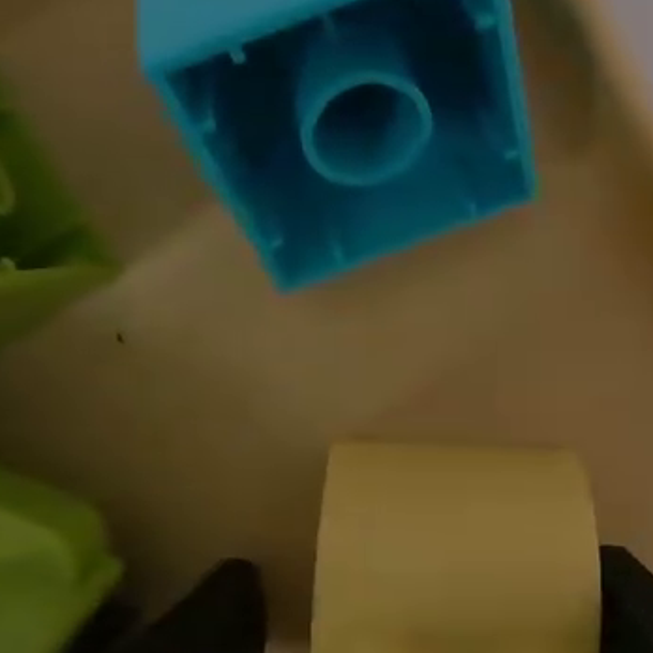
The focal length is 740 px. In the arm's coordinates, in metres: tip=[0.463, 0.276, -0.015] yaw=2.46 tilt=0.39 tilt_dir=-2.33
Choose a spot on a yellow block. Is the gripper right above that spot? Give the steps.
Yellow block: at (456, 592)
Going straight down, the gripper lands at: (426, 593)
Gap right in the picture ≈ 0.003 m
Gap up in the picture ≈ 0.006 m
Picture right, in the arm's axes = (cos(yaw), sin(yaw)) = (cos(2.46), sin(2.46)) = (-0.777, 0.630)
Picture up, in the arm's axes = (-sin(yaw), cos(yaw)) = (-0.630, -0.777)
Move = gap right × picture right + gap up × picture up = 0.003 × (-0.777, 0.630) + 0.006 × (-0.630, -0.777) = (-0.006, -0.003) m
Target = tip + move = (0.463, 0.276) + (-0.006, -0.003) = (0.457, 0.273) m
Length of the move = √((-0.006)² + (-0.003)²) = 0.007 m
Lined up (within 0.02 m)? 0.007 < 0.02, so yes
